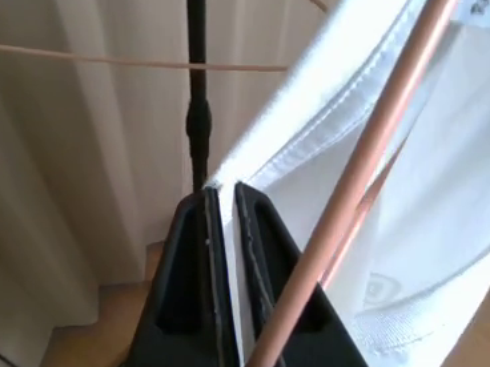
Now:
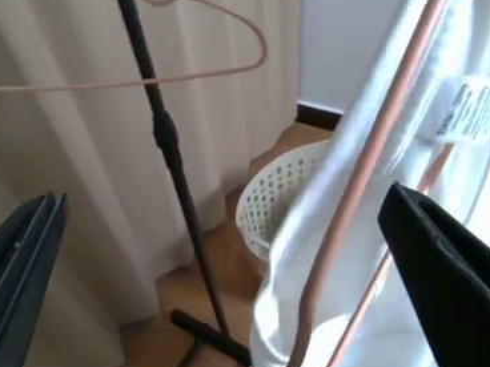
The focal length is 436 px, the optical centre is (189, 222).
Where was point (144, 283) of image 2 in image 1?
[133, 246]
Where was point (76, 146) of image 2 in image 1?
[99, 102]
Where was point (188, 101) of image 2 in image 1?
[225, 77]
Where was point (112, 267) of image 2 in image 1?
[106, 229]
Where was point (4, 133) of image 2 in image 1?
[26, 72]
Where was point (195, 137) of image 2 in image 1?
[222, 115]
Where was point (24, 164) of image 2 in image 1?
[40, 108]
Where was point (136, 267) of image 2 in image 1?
[130, 234]
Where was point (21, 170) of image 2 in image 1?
[36, 114]
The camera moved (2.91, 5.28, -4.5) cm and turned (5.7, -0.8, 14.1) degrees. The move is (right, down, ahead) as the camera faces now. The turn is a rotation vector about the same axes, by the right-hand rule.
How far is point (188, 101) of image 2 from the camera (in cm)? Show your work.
In image 1: (225, 77)
Lens distortion: small
Corrected for the turn = (225, 77) rotated by (-5.7, 0.8, -14.1) degrees = (200, 118)
Disparity in y = 118 − 101 = 17 px
Pixels from centre = 118 − 222 = -104 px
Depth = (focal length × move down − pixels from centre × move ahead) ÷ disparity = (436 × 5.28 − (-104) × (-4.5)) ÷ 17 = (2302.08 − 468) ÷ 17 = 1834.08 ÷ 17 = 107.9 cm
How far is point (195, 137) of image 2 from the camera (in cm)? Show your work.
In image 1: (222, 115)
Lens distortion: small
Corrected for the turn = (222, 115) rotated by (-5.7, 0.8, -14.1) degrees = (206, 154)
Disparity in y = 154 − 137 = 17 px
Pixels from centre = 154 − 222 = -68 px
Depth = (focal length × move down − pixels from centre × move ahead) ÷ disparity = (436 × 5.28 − (-68) × (-4.5)) ÷ 17 = (2302.08 − 306) ÷ 17 = 1996.08 ÷ 17 = 117.4 cm
